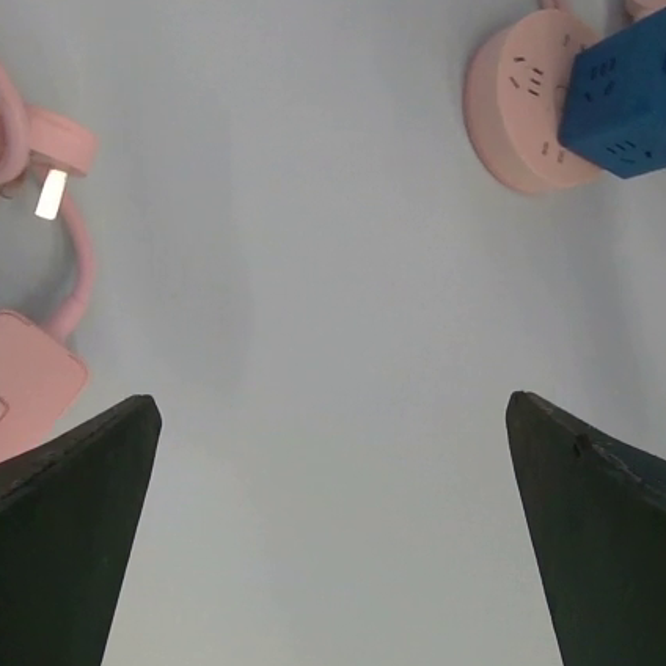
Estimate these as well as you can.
What's the distance from my viewpoint to the cube at <647, 99>? In inches, please. Reply in plain English.
I'd estimate 11.8 in.

how much do we shift the wrist sideways to center the fingers on the cube at <647, 99>
In inches, please. Reply in plain English.
6.1 in right, approximately.

